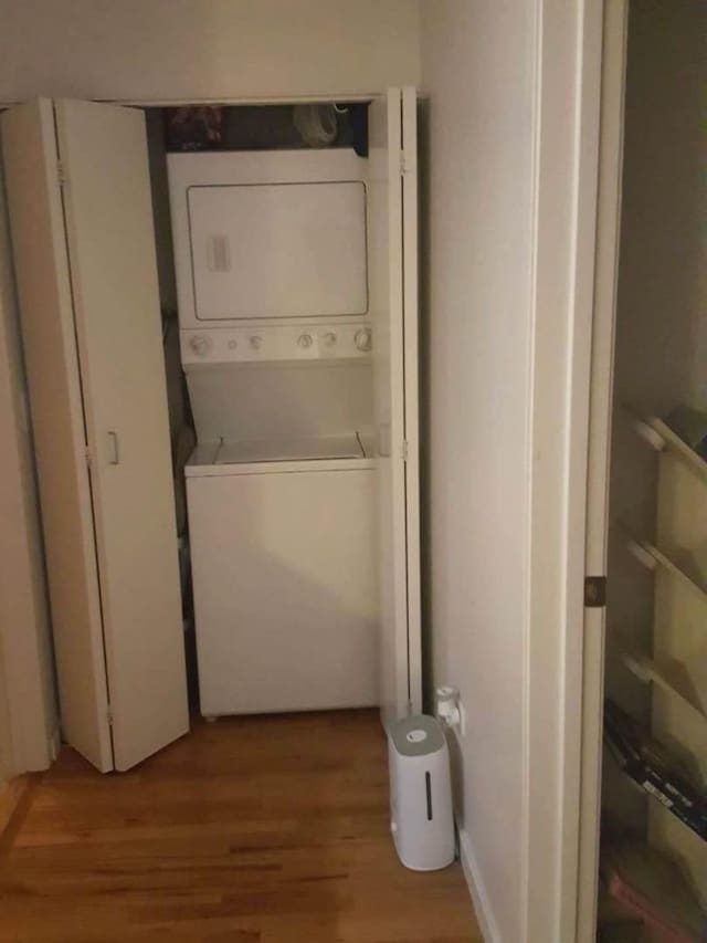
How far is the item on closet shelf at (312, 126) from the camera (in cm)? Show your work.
Edges: (293, 124), (337, 124)
True size ≈ 13.5 cm
Size in the image = 337 - 293 = 44 px
Focal length ≈ 900 px
Distance from the camera = focal length × true size / size in the image = 900 × 13.5 / 44 = 276.1 cm
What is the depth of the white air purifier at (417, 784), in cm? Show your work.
Edges: (415, 714), (426, 871)
True size ≈ 38.6 cm
Size in the image = √((426 - 415)² + (871 - 714)²) = 157 px
Distance from the camera = focal length × true size / size in the image = 900 × 38.6 / 157 = 221.3 cm
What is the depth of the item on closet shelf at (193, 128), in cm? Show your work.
Edges: (164, 128), (223, 128)
True size ≈ 17.9 cm
Size in the image = 223 - 164 = 59 px
Distance from the camera = focal length × true size / size in the image = 900 × 17.9 / 59 = 273.1 cm
